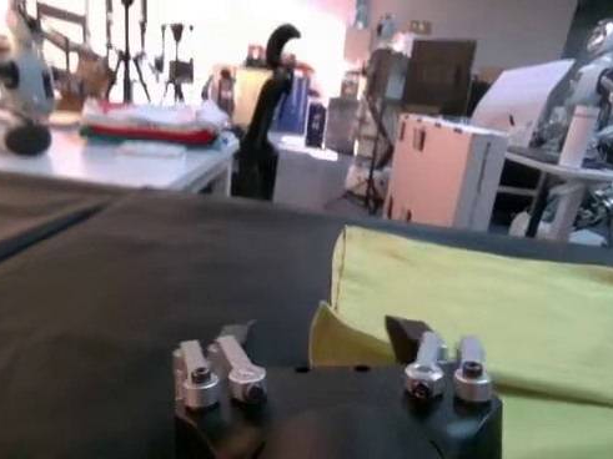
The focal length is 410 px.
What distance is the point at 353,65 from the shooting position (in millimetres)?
7279

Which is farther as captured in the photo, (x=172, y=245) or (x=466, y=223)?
(x=466, y=223)

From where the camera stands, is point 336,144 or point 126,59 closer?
point 126,59

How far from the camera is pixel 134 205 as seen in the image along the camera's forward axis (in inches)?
19.29

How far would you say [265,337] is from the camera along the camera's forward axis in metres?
0.278

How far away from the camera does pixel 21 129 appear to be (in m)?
0.651

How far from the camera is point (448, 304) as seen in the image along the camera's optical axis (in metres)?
0.351

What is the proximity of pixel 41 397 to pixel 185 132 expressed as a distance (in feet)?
2.404

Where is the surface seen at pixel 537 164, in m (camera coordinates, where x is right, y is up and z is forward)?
(0.771, 0.219, 1.360)

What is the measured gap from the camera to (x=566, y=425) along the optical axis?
22.5 centimetres

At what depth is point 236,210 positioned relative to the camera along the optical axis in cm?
51.7

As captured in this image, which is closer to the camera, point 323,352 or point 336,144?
point 323,352

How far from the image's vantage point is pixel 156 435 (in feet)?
0.635

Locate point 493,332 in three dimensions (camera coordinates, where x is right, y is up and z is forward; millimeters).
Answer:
(146, -80, 317)

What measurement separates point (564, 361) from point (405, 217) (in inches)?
53.05

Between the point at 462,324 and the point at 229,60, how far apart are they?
744.1cm

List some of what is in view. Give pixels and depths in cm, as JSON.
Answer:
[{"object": "shirt", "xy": [532, 331], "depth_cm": 32.6}]

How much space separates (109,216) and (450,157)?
104.8cm
